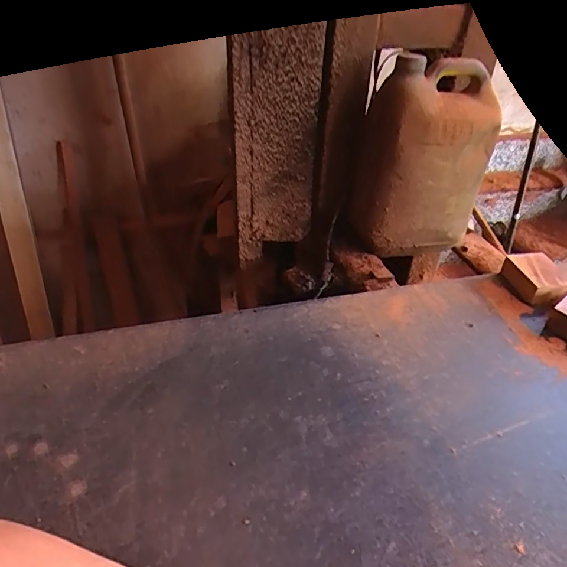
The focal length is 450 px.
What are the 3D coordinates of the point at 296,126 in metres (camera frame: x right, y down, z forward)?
(0.019, -0.235, 0.671)

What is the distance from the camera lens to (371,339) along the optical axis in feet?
1.67

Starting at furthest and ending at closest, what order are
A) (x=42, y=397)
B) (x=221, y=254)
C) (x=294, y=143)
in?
1. (x=221, y=254)
2. (x=294, y=143)
3. (x=42, y=397)

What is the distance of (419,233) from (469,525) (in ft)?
1.48

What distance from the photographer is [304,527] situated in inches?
13.34

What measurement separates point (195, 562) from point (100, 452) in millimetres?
125

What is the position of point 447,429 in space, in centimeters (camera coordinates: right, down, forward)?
(15.1, 13.4, 41.3)

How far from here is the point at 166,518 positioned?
34.0cm

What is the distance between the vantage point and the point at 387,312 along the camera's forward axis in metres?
0.55

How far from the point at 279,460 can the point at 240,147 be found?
0.47m

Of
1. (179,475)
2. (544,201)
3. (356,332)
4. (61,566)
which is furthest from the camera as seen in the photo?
(544,201)

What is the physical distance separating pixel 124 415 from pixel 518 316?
1.505ft

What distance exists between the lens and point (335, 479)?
370mm

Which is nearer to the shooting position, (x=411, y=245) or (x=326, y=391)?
(x=326, y=391)

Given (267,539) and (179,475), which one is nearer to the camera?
(267,539)

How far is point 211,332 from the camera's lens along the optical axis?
498mm

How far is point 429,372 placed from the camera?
466mm

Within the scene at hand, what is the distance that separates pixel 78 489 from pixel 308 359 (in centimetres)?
23.8

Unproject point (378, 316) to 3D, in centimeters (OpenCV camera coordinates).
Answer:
(11.5, 4.0, 54.1)

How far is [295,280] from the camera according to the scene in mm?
676

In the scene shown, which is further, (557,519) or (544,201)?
(544,201)

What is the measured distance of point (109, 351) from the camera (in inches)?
18.40
